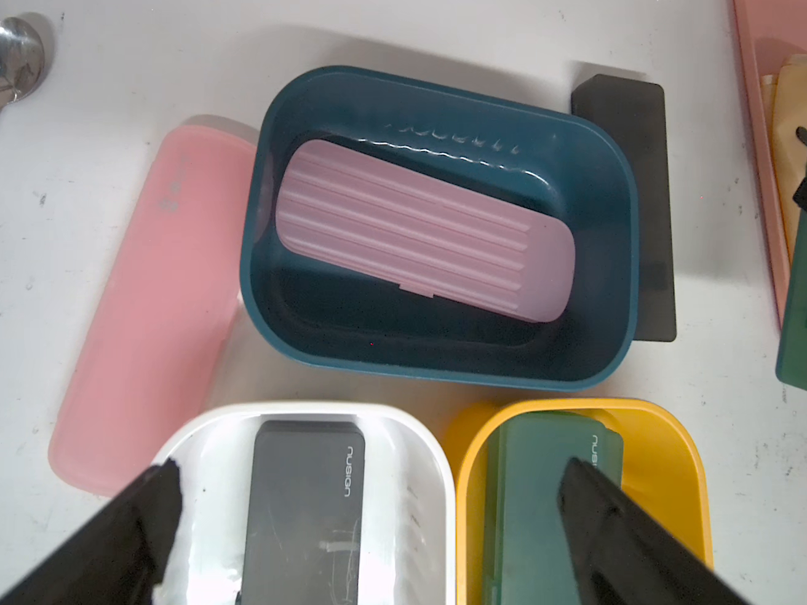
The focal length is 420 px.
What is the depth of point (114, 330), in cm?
25.6
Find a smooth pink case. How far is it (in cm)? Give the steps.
Position in the image: (138, 389)
Edges: (103, 292), (225, 337)
Size in the image = √((225 - 103)² + (337 - 292)²) = 130 px
Real size ≈ 7.8 cm
Distance from the camera = focal length · real size / size in the image = 420 · 7.8 / 130 = 25.2 cm
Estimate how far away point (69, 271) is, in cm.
26.9
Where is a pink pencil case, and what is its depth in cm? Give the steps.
Position in the image: (368, 215)
Edges: (408, 290), (444, 182)
Size in the image = √((444 - 408)² + (290 - 182)²) = 114 px
Real size ≈ 7.5 cm
Distance from the camera = focal length · real size / size in the image = 420 · 7.5 / 114 = 27.6 cm
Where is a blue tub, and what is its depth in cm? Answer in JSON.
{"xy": [540, 158], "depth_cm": 30.9}
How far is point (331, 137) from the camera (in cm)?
29.6
